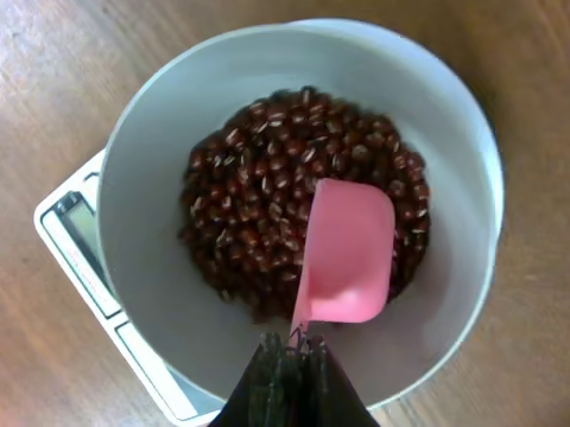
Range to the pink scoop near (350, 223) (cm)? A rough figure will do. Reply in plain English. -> The pink scoop near (350, 223) has a depth from the camera of 12cm.
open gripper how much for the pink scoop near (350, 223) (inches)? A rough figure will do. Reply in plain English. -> Side to side, the width of the pink scoop near (350, 223) is about 1in.
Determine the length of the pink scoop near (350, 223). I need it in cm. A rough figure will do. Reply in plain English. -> Measured along its longest side, the pink scoop near (350, 223) is about 4cm.
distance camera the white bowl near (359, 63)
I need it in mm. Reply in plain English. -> The estimated depth of the white bowl near (359, 63) from the camera is 112mm.
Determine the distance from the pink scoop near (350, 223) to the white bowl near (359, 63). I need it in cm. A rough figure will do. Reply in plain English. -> The straight-line distance between the pink scoop near (350, 223) and the white bowl near (359, 63) is 5cm.
